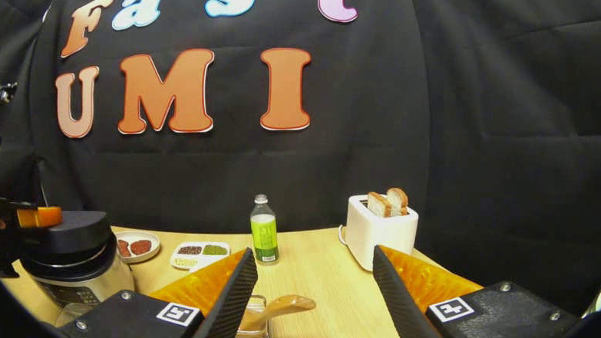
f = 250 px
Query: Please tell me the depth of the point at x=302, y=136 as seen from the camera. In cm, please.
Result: Estimated at 75.6 centimetres.
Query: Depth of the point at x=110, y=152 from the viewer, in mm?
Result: That's 667 millimetres.
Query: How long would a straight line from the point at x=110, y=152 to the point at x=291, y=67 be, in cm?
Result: roughly 70.2 centimetres
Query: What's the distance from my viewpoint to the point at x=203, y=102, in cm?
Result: The camera is 68.8 centimetres from the point at x=203, y=102.
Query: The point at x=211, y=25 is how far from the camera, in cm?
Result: Estimated at 64.5 centimetres.
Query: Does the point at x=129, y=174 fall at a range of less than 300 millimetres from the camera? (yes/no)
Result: No
